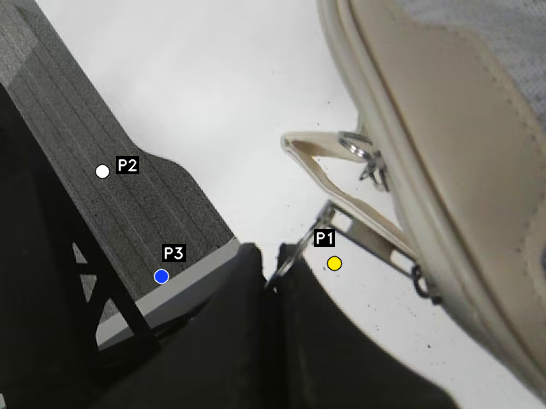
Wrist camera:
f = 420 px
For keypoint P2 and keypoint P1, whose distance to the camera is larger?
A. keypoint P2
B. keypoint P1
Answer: A
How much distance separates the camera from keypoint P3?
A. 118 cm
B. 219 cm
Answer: A
